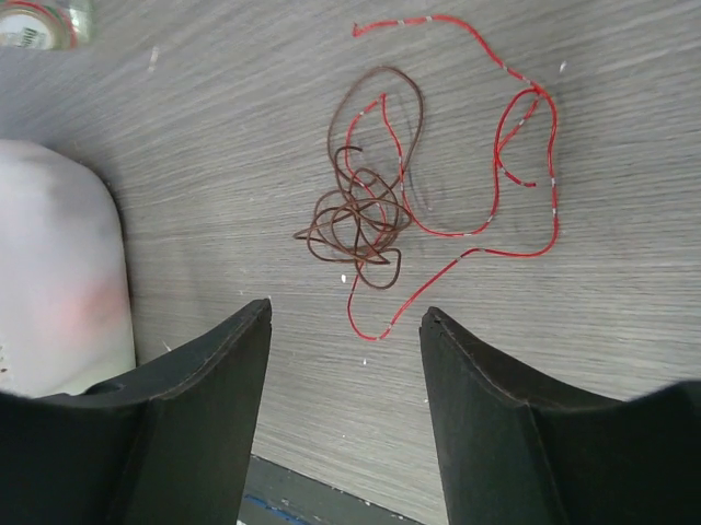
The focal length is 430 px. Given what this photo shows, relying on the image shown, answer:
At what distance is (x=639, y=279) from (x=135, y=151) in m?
0.406

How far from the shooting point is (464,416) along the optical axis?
0.304ft

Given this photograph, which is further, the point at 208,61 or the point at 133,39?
the point at 133,39

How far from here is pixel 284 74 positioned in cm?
27.1

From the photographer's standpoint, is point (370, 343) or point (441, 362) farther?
point (370, 343)

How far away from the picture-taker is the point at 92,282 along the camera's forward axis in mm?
423

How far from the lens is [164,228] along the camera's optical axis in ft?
1.326

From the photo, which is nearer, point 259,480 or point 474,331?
point 474,331

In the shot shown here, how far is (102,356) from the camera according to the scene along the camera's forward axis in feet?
1.514

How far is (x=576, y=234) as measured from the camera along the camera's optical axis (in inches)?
7.81

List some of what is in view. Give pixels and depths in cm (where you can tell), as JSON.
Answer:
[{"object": "brown knot", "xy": [362, 219], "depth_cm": 26.7}, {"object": "red wire", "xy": [500, 149]}]

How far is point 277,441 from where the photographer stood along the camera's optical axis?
0.392 m

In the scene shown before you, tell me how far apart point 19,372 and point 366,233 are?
0.348 meters

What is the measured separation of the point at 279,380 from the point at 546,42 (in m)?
0.304

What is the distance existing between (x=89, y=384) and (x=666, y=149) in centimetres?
53.0

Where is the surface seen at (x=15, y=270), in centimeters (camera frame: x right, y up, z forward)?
(-28.4, -0.7, 35.8)

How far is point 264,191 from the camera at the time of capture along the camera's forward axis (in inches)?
12.26

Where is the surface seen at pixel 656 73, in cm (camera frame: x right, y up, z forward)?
(11.9, 7.3, 16.5)
